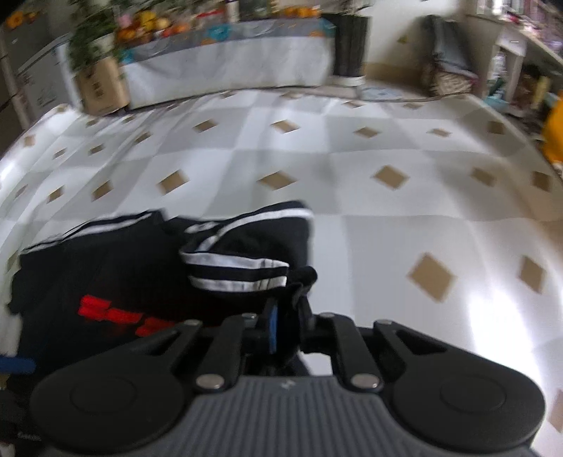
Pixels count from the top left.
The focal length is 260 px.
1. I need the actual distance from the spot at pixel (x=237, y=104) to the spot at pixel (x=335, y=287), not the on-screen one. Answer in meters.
It's about 0.522 meters.
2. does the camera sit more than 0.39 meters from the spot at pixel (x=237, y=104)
yes
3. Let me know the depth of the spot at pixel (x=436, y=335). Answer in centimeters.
Maybe 19.5 centimeters.
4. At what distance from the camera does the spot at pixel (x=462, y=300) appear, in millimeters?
215 millimeters or so.
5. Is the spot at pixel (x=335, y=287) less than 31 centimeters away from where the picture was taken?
yes
